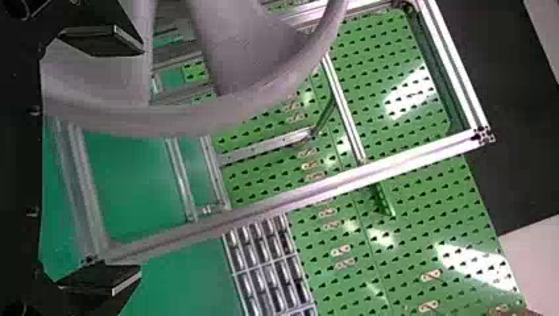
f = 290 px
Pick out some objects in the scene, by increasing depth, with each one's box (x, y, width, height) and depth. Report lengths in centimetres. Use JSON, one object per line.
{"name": "aluminum profile frame", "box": [47, 118, 65, 141], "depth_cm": 27.9}
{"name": "aluminum profile frame", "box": [99, 0, 395, 265], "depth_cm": 29.9}
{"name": "aluminum profile frame", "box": [165, 138, 33, 83], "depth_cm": 66.2}
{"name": "aluminum profile frame", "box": [322, 53, 46, 112], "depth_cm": 68.7}
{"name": "metal roller track", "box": [223, 215, 92, 101], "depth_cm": 91.7}
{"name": "aluminum profile frame", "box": [200, 136, 32, 75], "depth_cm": 107.1}
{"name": "green perforated metal panel", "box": [214, 9, 309, 307], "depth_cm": 110.2}
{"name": "green perforated metal panel", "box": [214, 80, 108, 73], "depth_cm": 116.7}
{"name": "green perforated metal panel", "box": [182, 58, 26, 25], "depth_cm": 117.4}

